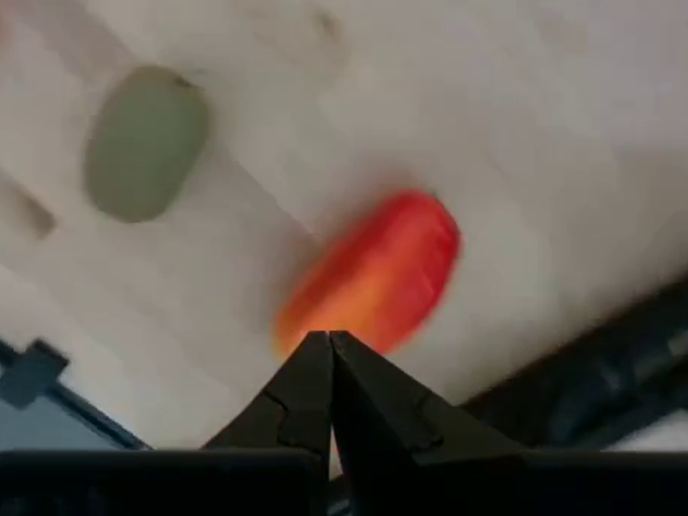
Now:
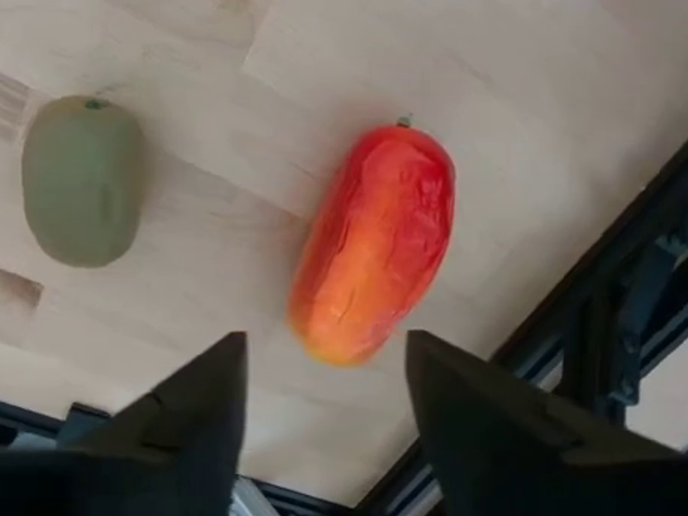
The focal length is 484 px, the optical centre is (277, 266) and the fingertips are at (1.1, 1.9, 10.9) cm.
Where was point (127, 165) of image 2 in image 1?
[193, 144]
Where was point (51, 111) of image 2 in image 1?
[145, 74]
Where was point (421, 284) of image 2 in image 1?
[403, 337]
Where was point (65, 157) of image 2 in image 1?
[143, 119]
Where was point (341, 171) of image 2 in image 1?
[369, 217]
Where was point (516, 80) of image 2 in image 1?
[533, 194]
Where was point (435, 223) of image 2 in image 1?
[432, 287]
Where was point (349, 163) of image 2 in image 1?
[379, 212]
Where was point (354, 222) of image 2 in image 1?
[368, 263]
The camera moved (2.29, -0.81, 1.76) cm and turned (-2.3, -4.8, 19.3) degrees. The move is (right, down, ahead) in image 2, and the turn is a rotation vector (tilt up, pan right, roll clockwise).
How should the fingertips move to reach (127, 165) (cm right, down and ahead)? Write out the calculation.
Same point in image 1: (193, 144)
Lens distortion: small
Without the rotation = (193, 144) rotated by (2.3, 4.8, -19.3) degrees = (194, 153)
Shift in x = 194 - 127 = 67 px
Pixels from centre = 194 - 277 = -83 px
Depth = (focal length * move right - pixels from centre * move ahead) / shift = (484 * 2.29 - (-83) * 1.76) / 67 = (1108.36 - (-146.08)) / 67 = 1254.44 / 67 = 18.7 cm
Right of the camera = (x - centre x) * depth / focal length = (127 - 277) * 18.7 / 484 = -5.8 cm
Down from the camera = (y - centre y) * depth / focal length = (165 - 266) * 18.7 / 484 = -3.9 cm
Offset = (right, down, depth) - fingertips = (-5.8, -3.9, 18.7) - (1.1, 1.9, 10.9) = (-6.9, -5.8, 7.8) cm
Would the fingertips close on that exact spot? no
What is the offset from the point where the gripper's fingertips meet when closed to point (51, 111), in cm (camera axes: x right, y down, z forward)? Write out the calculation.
Same point in image 1: (145, 74)
Lens distortion: small
Without the rotation = (145, 74) rotated by (2.3, 4.8, -19.3) degrees = (127, 104)
Shift in x = 127 - 51 = 76 px
Pixels from centre = 127 - 277 = -150 px
Depth = (focal length * move right - pixels from centre * move ahead) / shift = (484 * 2.29 - (-150) * 1.76) / 76 = (1108.36 - (-264)) / 76 = 1372.36 / 76 = 18.1 cm
Right of the camera = (x - centre x) * depth / focal length = (51 - 277) * 18.1 / 484 = -8.5 cm
Down from the camera = (y - centre y) * depth / focal length = (111 - 266) * 18.1 / 484 = -5.8 cm
Offset = (right, down, depth) - fingertips = (-8.5, -5.8, 18.1) - (1.1, 1.9, 10.9) = (-9.6, -7.7, 7.2) cm
Would the fingertips close on that exact spot? no
